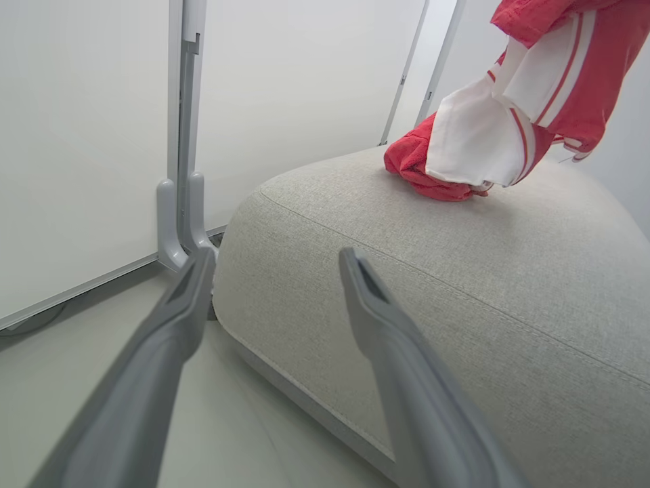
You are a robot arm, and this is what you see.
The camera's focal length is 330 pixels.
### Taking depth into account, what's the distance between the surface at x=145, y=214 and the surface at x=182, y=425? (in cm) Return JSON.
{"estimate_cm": 37.9}

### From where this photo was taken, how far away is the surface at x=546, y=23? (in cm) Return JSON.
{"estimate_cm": 28.4}

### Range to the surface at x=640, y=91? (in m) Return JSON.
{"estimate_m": 1.067}

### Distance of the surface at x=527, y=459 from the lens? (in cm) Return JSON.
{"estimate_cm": 30.8}

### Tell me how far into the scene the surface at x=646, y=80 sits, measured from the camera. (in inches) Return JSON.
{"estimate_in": 41.4}

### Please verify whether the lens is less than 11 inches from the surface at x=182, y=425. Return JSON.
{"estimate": false}

